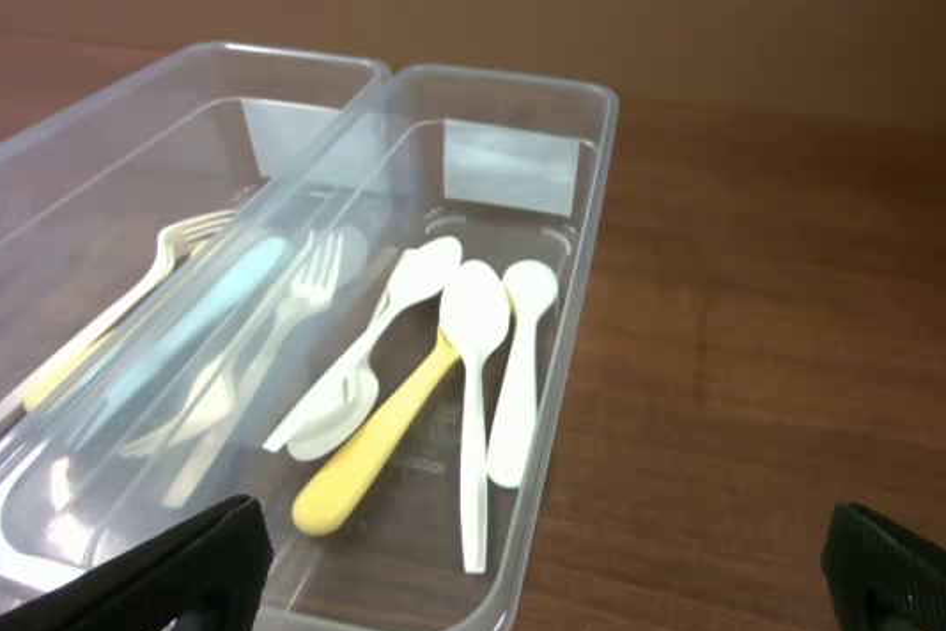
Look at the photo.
> How far forward must the end effector still travel before its fingertips draw even with the white utensil seen at <528, 277>?
10 inches
> To center the gripper on the yellow spoon seen at <335, 488>, go left or right?
Left
> Looking down the gripper's axis, how far ahead of the tips is the white fork seen at <312, 286>?
9 inches
> Quick one: lateral offset from the jaws to the white fork seen at <312, 286>?
5 inches left
> What's the range from the camera to the yellow spoon seen at <335, 488>?
9 inches
